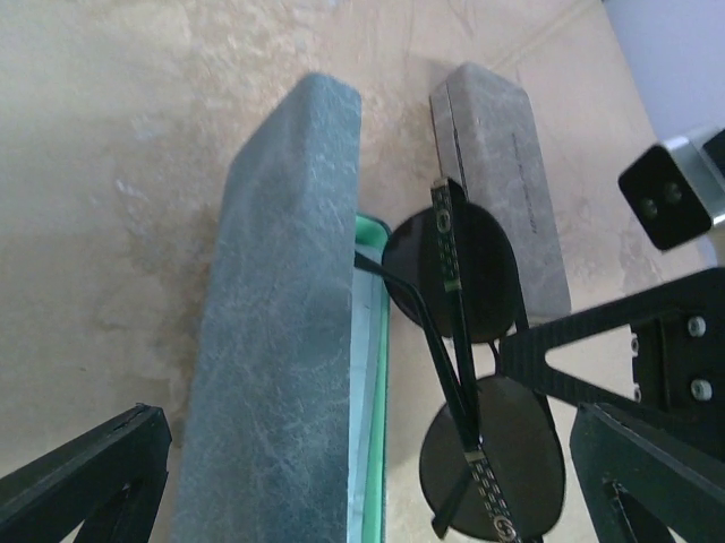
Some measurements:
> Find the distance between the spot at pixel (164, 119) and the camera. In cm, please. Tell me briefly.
The spot at pixel (164, 119) sits 18.1 cm from the camera.
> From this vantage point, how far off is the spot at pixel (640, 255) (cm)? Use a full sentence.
Seen from the camera, the spot at pixel (640, 255) lies at a depth of 42.6 cm.
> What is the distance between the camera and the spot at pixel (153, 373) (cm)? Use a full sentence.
The spot at pixel (153, 373) appears at a camera distance of 15.3 cm.
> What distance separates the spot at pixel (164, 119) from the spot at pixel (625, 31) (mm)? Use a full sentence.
Measured point to point, the spot at pixel (164, 119) and the spot at pixel (625, 31) are 690 mm apart.
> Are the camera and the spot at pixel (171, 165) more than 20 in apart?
nope
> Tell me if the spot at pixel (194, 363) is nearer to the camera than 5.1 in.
nope
